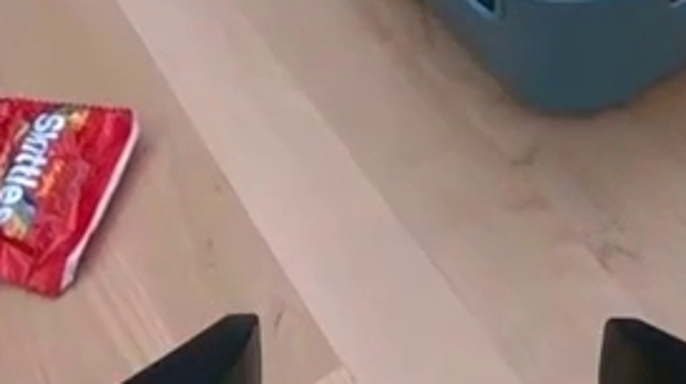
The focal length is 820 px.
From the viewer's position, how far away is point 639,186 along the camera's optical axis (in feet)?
0.96

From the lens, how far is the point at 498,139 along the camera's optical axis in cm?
31.5

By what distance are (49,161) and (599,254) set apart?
0.22m

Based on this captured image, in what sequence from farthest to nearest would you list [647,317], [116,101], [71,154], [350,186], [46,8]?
[46,8] > [116,101] > [71,154] > [350,186] > [647,317]

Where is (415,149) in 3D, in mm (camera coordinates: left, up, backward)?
(-29, 17, -319)

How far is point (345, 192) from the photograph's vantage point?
0.32m

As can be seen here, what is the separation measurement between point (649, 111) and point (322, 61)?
136 mm

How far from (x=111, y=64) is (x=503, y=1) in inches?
7.77

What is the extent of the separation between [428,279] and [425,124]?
69mm

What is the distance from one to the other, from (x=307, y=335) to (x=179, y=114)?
121 millimetres

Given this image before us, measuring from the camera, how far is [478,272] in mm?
287

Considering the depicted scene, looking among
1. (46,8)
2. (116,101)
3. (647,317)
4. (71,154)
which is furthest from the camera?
(46,8)

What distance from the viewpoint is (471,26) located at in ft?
1.00

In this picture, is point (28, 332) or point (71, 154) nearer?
point (28, 332)

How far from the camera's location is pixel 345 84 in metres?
0.34

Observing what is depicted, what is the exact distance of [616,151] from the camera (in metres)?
0.30

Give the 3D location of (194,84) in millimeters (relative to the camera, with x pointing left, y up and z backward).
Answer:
(65, 47, -360)

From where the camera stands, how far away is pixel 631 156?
0.30 metres

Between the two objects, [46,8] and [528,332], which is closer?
[528,332]

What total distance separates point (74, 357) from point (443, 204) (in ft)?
0.48

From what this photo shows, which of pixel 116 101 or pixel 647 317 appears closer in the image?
pixel 647 317

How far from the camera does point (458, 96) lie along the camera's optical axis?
32.9 centimetres

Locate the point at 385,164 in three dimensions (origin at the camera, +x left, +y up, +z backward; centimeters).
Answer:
(-1.7, 1.1, -31.8)
